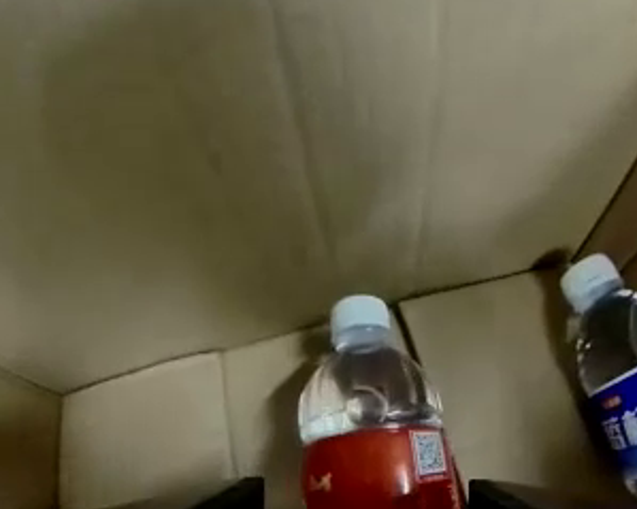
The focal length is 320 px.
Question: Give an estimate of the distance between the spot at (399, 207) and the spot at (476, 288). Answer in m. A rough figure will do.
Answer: 0.10m

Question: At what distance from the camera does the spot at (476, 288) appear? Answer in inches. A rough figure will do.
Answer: 8in

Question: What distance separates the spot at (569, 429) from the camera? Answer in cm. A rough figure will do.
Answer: 13cm

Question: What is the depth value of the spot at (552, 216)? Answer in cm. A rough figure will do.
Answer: 16cm

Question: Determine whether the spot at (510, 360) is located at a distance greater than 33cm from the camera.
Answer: no

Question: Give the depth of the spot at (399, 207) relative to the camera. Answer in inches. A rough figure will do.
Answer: 6in

